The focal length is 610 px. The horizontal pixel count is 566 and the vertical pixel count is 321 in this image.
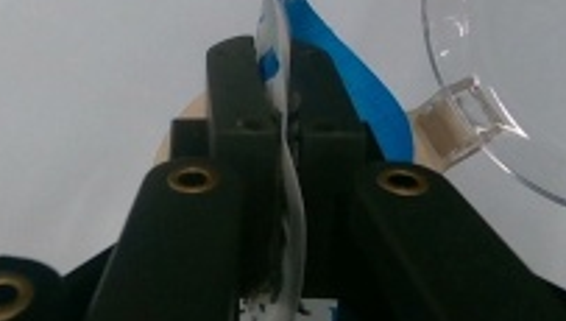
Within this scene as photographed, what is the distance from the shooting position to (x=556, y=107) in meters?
0.295

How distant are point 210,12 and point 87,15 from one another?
5.7 centimetres

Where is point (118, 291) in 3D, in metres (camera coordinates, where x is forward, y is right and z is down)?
(0.060, -0.016, 0.013)

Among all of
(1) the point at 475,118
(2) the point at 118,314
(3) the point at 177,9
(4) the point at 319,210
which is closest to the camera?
(2) the point at 118,314

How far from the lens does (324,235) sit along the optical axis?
0.307 feet

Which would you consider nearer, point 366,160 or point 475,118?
point 366,160

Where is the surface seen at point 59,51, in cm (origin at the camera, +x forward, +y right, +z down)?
(26.0, -10.0, -4.9)

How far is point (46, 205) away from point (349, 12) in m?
0.163

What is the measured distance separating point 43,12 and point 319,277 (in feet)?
0.726

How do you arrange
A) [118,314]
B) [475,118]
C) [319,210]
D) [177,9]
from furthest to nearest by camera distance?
1. [177,9]
2. [475,118]
3. [319,210]
4. [118,314]

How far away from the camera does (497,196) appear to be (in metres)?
0.277

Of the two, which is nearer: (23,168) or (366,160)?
(366,160)

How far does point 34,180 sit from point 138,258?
7.83 inches

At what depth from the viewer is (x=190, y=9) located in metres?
0.276

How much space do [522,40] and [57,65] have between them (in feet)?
0.729

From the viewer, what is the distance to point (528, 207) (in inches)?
10.94

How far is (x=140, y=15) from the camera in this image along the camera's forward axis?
271mm

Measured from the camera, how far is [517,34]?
0.304 m

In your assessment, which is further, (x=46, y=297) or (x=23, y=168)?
(x=23, y=168)

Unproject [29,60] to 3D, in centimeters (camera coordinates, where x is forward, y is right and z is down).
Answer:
(25.6, -11.3, -4.4)

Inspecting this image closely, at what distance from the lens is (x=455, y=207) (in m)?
0.078

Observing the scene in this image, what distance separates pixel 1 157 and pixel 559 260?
0.786 ft

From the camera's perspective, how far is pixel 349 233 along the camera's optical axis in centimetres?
8.4
